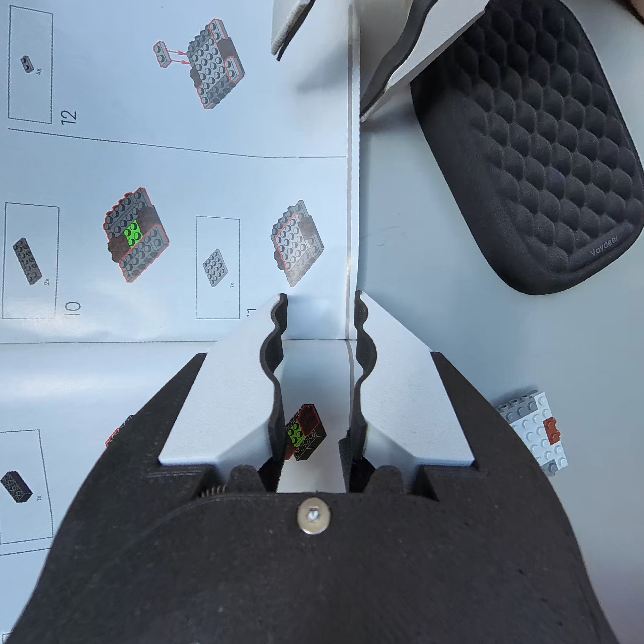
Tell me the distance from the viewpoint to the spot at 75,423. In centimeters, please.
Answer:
13.2
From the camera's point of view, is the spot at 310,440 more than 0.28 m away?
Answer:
No.
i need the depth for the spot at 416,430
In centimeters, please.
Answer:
6.9
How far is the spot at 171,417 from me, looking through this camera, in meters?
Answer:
0.073
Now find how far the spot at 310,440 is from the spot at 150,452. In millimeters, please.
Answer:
103
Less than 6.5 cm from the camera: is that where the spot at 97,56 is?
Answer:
No.
